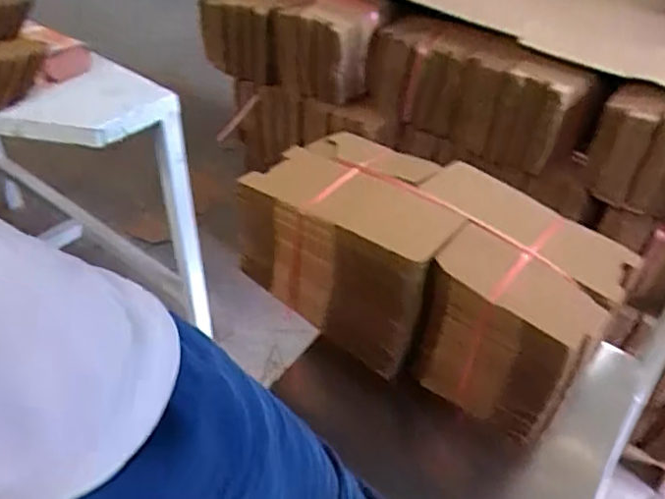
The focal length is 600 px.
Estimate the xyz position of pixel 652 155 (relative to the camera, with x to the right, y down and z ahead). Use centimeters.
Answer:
(54.8, -16.1, 100.8)

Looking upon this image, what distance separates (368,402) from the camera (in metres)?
0.829

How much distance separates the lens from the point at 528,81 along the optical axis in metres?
1.047

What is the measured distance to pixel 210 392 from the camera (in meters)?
0.290

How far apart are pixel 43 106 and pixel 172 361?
945mm

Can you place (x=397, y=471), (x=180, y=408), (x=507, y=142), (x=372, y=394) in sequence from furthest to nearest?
(x=507, y=142) → (x=397, y=471) → (x=372, y=394) → (x=180, y=408)

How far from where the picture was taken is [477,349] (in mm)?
671

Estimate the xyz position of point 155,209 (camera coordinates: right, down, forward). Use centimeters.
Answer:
(-40.0, -9.0, 139.1)

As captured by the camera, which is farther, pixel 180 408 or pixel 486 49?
pixel 486 49

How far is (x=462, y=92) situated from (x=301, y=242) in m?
0.542

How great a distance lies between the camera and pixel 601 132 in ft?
3.463

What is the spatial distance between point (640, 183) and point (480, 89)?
1.086 ft

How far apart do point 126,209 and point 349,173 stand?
2.704 feet

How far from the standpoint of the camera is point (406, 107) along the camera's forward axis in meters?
1.465

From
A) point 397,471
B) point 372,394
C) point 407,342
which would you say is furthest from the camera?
point 397,471

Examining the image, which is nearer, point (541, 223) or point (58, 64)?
point (541, 223)

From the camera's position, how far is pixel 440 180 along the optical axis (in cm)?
78.8

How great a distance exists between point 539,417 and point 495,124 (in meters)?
0.689

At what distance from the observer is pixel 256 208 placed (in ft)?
2.556

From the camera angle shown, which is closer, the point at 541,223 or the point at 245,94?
the point at 541,223

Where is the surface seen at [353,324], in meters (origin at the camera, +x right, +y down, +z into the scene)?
(0.026, 0.095, 0.766)

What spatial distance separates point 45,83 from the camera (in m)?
1.126

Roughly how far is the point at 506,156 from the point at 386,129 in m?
0.288
